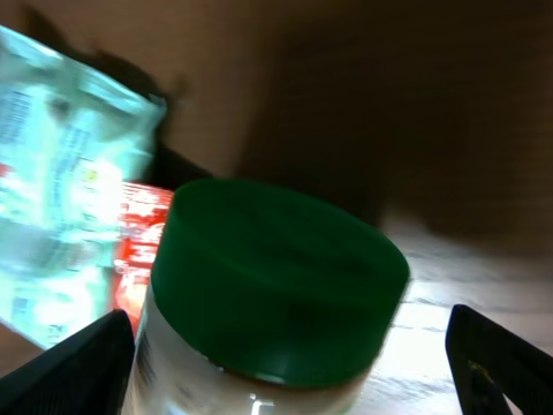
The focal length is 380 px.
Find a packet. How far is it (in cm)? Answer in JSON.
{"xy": [60, 127], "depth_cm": 13.4}
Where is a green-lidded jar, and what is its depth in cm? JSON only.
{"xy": [232, 324], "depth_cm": 7.5}
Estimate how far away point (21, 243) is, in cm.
14.4
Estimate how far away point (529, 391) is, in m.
0.066
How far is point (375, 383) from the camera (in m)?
0.142
